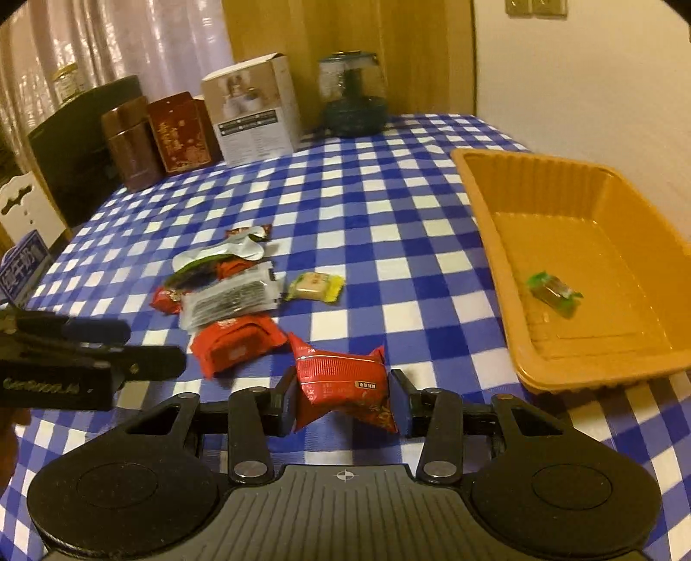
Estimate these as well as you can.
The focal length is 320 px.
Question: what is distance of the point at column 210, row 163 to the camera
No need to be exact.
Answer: About 0.56 meters.

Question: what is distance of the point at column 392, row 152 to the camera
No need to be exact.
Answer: About 0.47 meters.

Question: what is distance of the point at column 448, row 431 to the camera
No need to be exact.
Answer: About 0.07 meters.

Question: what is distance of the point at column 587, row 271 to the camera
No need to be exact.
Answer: About 0.24 meters.

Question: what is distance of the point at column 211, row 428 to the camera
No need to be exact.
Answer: About 0.08 meters.

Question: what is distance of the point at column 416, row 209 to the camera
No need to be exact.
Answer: About 0.34 meters.

